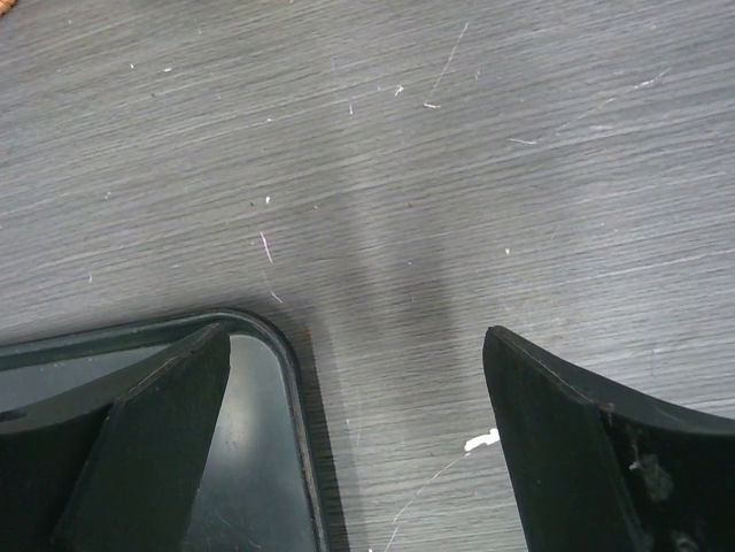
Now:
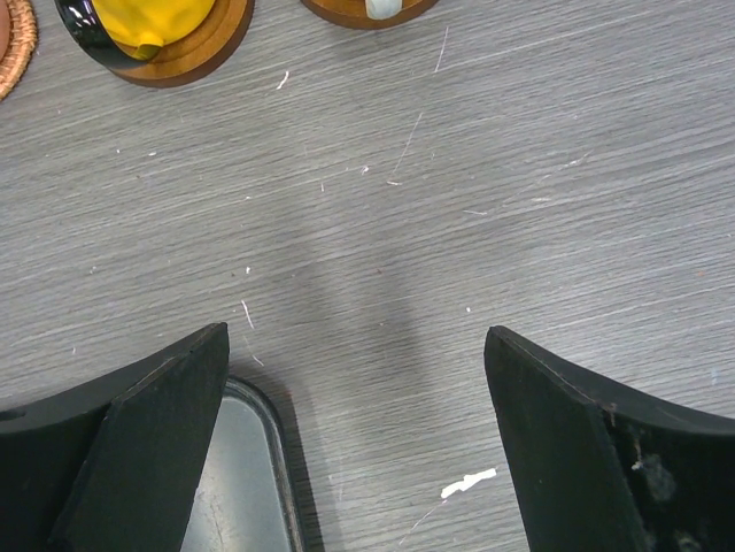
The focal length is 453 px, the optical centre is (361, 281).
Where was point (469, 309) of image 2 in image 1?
[508, 251]
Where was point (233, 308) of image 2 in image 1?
[251, 240]
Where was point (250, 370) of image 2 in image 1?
[268, 307]
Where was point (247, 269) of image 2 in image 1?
[267, 199]
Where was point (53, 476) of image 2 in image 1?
on the gripper
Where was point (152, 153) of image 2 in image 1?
[167, 69]
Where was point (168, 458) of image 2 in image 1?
on the gripper
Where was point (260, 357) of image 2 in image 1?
[278, 293]
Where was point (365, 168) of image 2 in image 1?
[400, 88]
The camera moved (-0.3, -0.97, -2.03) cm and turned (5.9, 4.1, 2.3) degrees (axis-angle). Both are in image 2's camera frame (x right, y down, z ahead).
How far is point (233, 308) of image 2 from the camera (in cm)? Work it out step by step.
In image 1: (251, 240)
Lens distortion: small
Without the rotation = (251, 240) rotated by (-5.9, -4.1, -2.3) degrees = (216, 292)
Shift in x = 216 - 233 = -17 px
Pixels from centre = 216 - 361 = -145 px
Depth = (focal length × move right - pixels from centre × move ahead) / shift = (453 × (-0.3) - (-145) × (-2.03)) / (-17) = (-135.9 - 294.35) / (-17) = -430.25 / (-17) = 25.3 cm
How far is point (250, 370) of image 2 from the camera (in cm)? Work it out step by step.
In image 1: (268, 307)
Lens distortion: small
Without the rotation = (268, 307) rotated by (-5.9, -4.1, -2.3) degrees = (234, 360)
Shift in x = 234 - 250 = -16 px
Pixels from centre = 234 - 361 = -127 px
Depth = (focal length × move right - pixels from centre × move ahead) / shift = (453 × (-0.3) - (-127) × (-2.03)) / (-16) = (-135.9 - 257.81) / (-16) = -393.71 / (-16) = 24.6 cm
